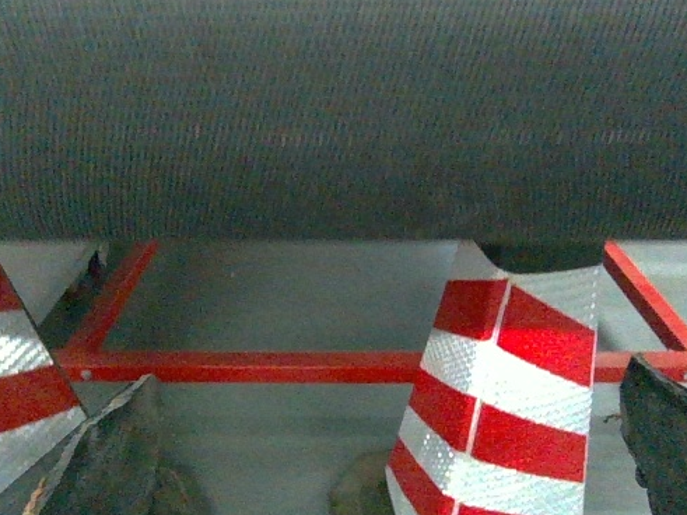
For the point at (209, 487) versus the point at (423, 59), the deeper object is the point at (209, 487).
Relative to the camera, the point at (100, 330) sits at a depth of 106.1 cm.
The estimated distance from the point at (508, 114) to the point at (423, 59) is 2.1 cm.
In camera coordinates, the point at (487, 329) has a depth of 53.4 cm.
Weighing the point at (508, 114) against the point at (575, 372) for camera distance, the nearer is the point at (508, 114).
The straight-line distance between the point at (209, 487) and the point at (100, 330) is 36.8 cm.
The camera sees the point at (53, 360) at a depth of 59.6 cm.
